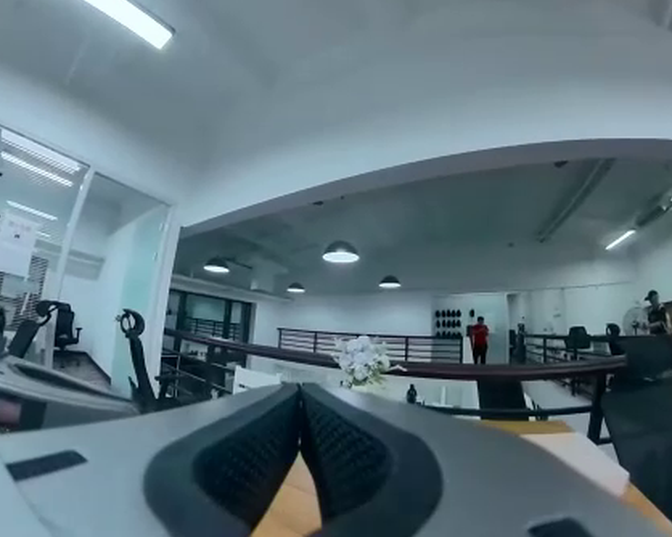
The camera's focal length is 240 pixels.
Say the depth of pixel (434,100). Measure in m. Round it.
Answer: roughly 1.4 m
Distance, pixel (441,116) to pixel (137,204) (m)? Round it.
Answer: roughly 3.0 m
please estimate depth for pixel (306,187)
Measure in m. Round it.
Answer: roughly 1.7 m
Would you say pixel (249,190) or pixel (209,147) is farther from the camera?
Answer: pixel (209,147)
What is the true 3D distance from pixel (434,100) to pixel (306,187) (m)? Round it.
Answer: roughly 1.1 m
